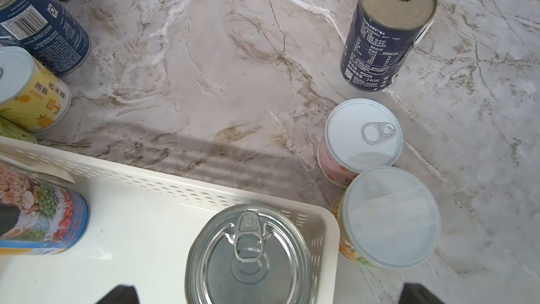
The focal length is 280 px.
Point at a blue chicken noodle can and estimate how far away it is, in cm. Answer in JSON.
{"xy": [249, 276], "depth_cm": 18.7}
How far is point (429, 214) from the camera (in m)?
0.219
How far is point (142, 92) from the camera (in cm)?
36.8
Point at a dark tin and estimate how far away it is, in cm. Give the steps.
Pixel: (385, 26)
Edges: (352, 21), (419, 40)
Size in the image = √((419 − 352)² + (40 − 21)²) = 70 px
Physical size ≈ 7.0 cm
Distance = focal length × physical size ÷ size in the image = 280 × 7.0 ÷ 70 = 28.0 cm
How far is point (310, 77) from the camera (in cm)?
37.0
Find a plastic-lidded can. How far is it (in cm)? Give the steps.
Pixel: (385, 215)
Edges: (337, 217), (440, 217)
Size in the image = 440 − 337 = 103 px
Physical size ≈ 7.9 cm
Distance = focal length × physical size ÷ size in the image = 280 × 7.9 ÷ 103 = 21.5 cm
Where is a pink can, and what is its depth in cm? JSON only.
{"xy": [355, 142], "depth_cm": 27.1}
